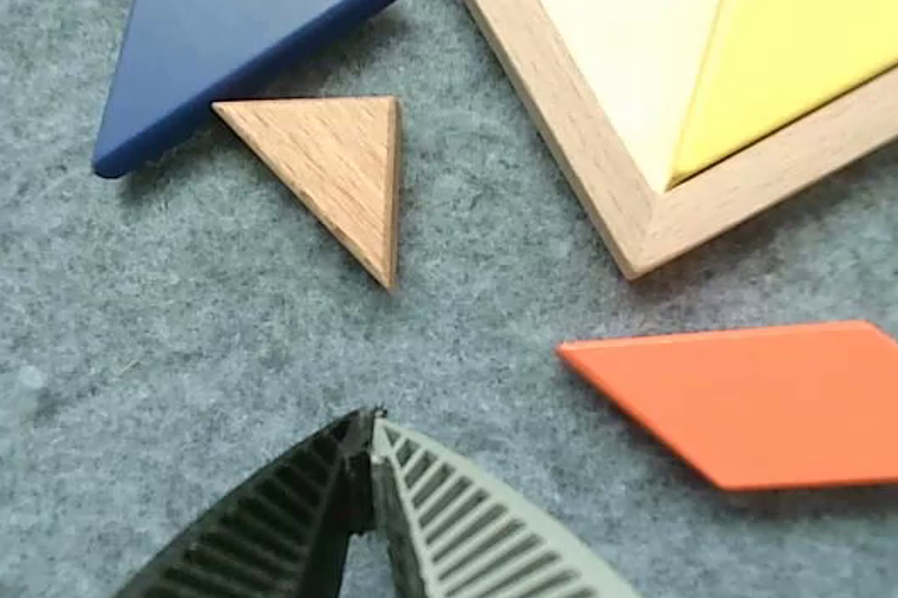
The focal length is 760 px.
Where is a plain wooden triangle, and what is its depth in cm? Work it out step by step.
Position in the image: (333, 169)
Endpoints: (300, 199), (399, 104)
Apparent size = √((399 − 300)² + (199 − 104)²) = 137 px
True size ≈ 2.4 cm
Depth = focal length × true size ÷ apparent size = 760 × 2.4 ÷ 137 = 13.3 cm
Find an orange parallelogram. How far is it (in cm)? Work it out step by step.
Position in the image: (778, 403)
Endpoints: (754, 329), (763, 488)
Apparent size = √((763 − 754)² + (488 − 329)²) = 159 px
True size ≈ 2.5 cm
Depth = focal length × true size ÷ apparent size = 760 × 2.5 ÷ 159 = 11.9 cm
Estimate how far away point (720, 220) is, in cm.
12.4
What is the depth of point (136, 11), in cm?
14.1
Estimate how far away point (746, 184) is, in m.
0.124
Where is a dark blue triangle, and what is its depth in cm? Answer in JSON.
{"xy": [226, 29], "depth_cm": 13.8}
